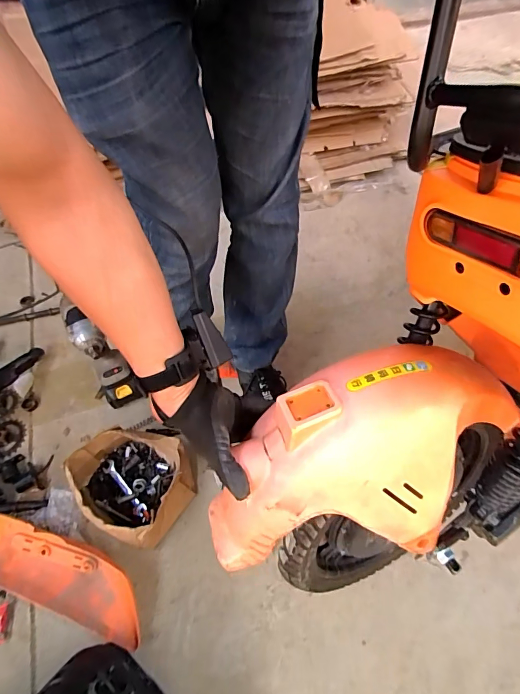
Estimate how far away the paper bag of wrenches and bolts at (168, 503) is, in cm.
71.4
